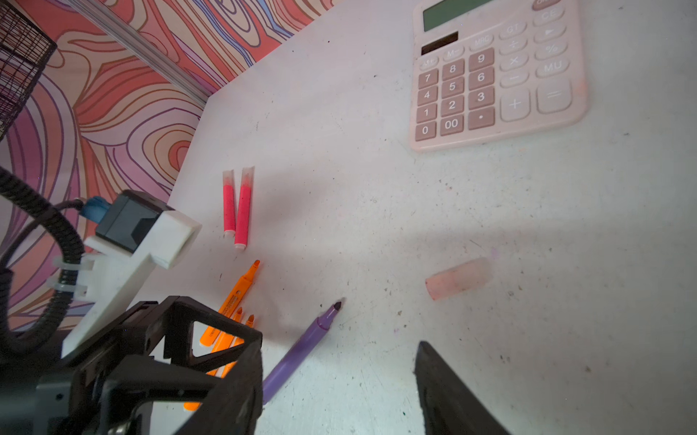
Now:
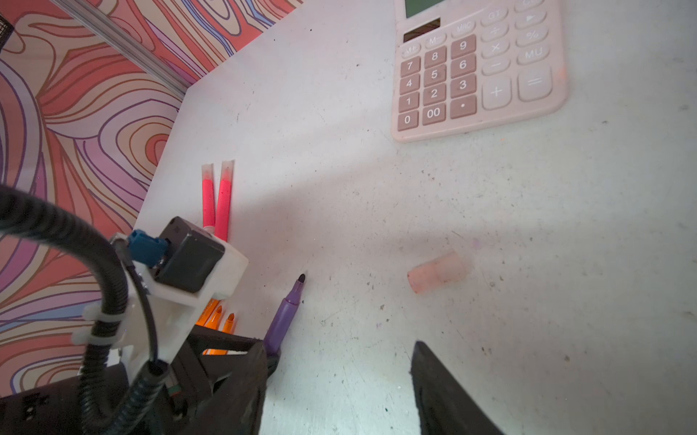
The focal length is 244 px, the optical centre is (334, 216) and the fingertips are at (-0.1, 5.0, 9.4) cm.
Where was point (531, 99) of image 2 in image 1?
[550, 111]
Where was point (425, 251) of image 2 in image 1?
[442, 259]
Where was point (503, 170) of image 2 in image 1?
[522, 181]
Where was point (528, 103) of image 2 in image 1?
[547, 115]
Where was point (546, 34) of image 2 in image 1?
[565, 47]
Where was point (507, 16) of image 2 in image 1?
[526, 30]
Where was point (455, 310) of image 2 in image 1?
[472, 318]
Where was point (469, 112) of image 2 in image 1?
[487, 123]
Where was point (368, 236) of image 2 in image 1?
[385, 243]
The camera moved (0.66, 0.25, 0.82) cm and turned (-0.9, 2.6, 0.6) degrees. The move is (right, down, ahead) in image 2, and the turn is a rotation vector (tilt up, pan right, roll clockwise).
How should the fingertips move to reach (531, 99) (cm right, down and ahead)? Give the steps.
Same point in image 1: (550, 111)
Lens distortion: small, but non-square pixels can throw off triangulation
Depth ≈ 16.3 cm
Right of the camera ≈ 13.2 cm
Down from the camera ≈ -7.3 cm
From the fingertips = (right, down, depth) - fingertips = (13.2, -7.3, 16.3) - (-0.1, 5.0, 9.4) = (13.3, -12.3, 6.9) cm
Is that point where the fingertips would close? no
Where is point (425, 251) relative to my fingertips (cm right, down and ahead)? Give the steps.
Same point in image 1: (442, 259)
Lens distortion: small
With the camera's turn undone = (442, 259) rotated by (0.9, -2.6, -0.6) degrees = (429, 253)
Parallax in x = 429 - 425 = 4 px, too small to triangulate
Depth ≈ 18.3 cm
Right of the camera ≈ 6.8 cm
Down from the camera ≈ 2.4 cm
From the fingertips = (right, down, depth) - fingertips = (6.8, 2.4, 18.3) - (-0.1, 5.0, 9.4) = (6.9, -2.6, 8.9) cm
Is that point where the fingertips would close? no
